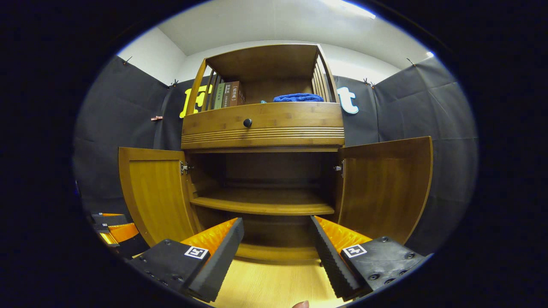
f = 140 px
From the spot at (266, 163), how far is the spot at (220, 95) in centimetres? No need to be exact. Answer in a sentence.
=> My estimate is 52 centimeters.
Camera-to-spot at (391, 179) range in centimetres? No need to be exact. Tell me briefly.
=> 17 centimeters from the camera.
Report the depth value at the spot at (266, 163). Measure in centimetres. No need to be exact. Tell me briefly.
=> 80 centimeters.
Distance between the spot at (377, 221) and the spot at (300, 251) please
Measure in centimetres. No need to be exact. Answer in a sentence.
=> The distance is about 47 centimeters.
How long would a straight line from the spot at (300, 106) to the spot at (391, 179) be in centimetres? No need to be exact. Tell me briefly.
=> approx 33 centimeters
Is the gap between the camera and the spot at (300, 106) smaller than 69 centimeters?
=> Yes.
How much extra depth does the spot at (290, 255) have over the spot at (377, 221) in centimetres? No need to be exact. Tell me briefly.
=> by 28 centimeters
